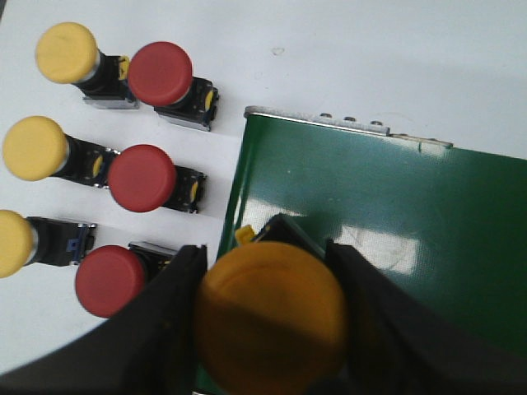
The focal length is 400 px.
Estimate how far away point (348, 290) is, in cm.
10.4
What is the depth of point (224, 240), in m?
0.220
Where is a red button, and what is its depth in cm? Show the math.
Position in the image: (160, 72)
Edges: (128, 74), (192, 74)
Apparent size = 192 - 128 = 64 px
True size ≈ 3.6 cm
Distance = focal length * true size / apparent size = 400 * 3.6 / 64 = 22.5 cm
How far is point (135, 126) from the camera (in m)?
0.305
